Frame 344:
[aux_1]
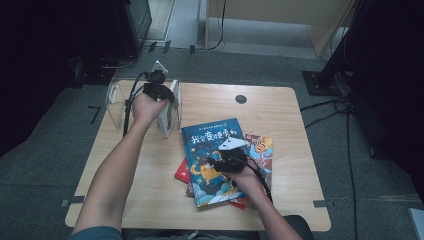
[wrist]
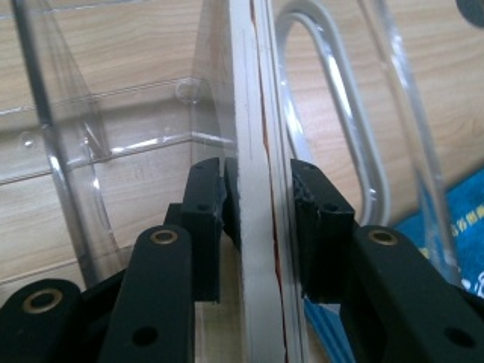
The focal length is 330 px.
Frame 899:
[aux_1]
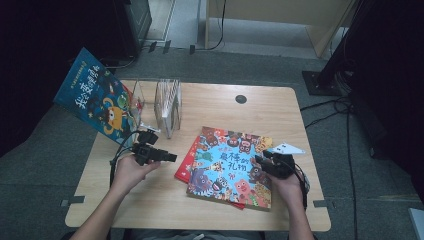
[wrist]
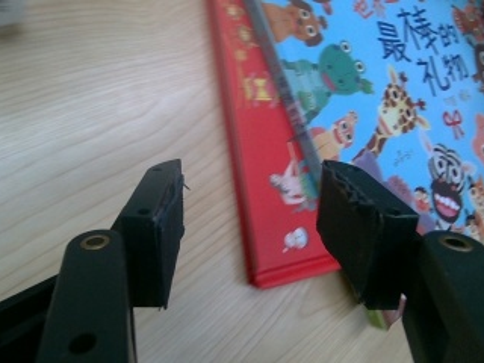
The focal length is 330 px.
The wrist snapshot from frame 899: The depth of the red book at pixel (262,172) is 16.4 centimetres.
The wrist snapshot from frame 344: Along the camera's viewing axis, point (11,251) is 18.0 centimetres out.
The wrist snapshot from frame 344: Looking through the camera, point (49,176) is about 19.0 centimetres away.
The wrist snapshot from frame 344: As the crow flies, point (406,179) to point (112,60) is 22.6 centimetres.
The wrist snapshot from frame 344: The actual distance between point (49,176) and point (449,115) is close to 29.9 centimetres.
